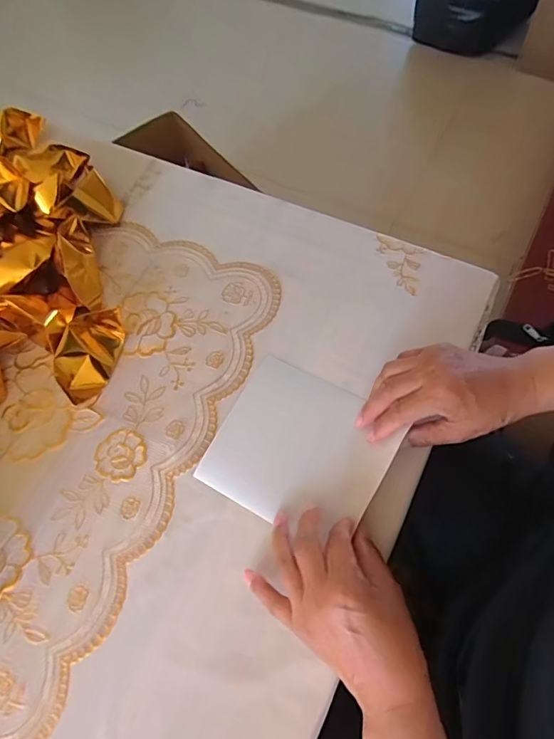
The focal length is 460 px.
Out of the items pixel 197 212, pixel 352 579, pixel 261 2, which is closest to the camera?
pixel 352 579

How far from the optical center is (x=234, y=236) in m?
0.534

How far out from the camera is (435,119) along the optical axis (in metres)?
1.575

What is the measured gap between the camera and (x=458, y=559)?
1.406ft

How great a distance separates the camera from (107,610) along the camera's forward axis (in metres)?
0.371

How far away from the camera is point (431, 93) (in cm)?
151.3

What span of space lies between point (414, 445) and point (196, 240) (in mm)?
332

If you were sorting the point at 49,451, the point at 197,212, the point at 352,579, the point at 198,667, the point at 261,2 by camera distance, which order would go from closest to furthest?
the point at 352,579 < the point at 198,667 < the point at 49,451 < the point at 197,212 < the point at 261,2

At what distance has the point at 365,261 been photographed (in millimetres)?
501

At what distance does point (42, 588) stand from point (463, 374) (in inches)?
15.00

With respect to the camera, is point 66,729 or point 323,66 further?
point 323,66

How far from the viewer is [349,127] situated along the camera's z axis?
166.1 centimetres

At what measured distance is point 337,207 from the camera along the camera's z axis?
1269 millimetres

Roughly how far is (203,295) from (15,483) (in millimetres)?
253

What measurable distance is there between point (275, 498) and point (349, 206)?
105.7 centimetres

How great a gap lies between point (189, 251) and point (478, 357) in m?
0.323

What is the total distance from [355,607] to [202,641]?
0.442 ft

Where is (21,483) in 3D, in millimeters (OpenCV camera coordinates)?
(-230, 102, 417)

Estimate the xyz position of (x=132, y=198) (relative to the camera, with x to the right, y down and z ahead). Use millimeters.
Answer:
(-178, -209, 567)

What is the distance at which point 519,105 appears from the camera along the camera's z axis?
1447 millimetres

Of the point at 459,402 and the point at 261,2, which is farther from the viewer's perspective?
the point at 261,2

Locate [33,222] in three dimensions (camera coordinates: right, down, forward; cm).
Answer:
(-27.1, -16.4, 51.6)

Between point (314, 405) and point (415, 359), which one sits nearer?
point (415, 359)
